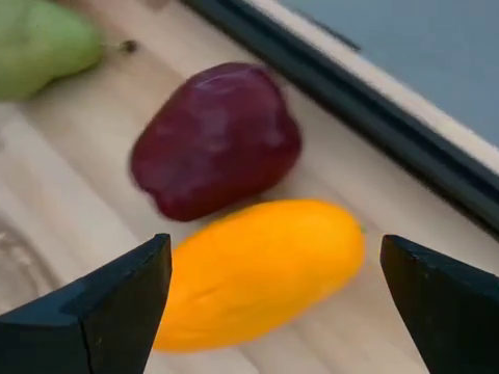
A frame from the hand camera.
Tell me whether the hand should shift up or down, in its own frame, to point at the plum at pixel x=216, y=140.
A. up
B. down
A. up
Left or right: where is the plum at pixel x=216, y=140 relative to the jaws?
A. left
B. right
A. left
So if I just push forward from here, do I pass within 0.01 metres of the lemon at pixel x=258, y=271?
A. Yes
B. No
B. No
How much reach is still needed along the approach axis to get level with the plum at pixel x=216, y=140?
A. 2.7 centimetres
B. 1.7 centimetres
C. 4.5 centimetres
C. 4.5 centimetres
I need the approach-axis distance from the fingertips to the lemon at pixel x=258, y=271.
1.8 centimetres
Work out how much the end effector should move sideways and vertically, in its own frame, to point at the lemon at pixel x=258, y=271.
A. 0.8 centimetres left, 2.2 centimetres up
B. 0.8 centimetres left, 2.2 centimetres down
B. 0.8 centimetres left, 2.2 centimetres down
